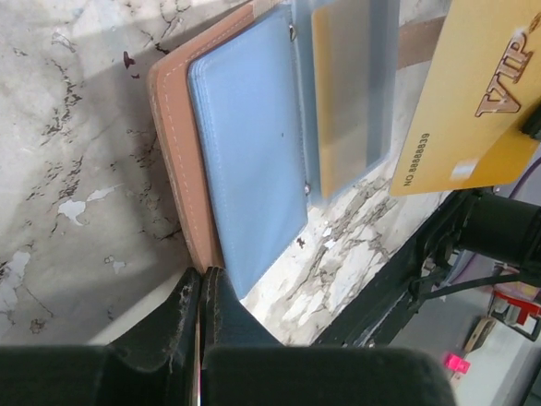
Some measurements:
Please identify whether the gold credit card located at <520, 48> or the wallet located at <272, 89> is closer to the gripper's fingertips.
The wallet

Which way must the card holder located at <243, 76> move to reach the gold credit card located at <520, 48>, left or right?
Right

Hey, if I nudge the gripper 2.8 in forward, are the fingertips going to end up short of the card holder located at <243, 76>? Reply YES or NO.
NO

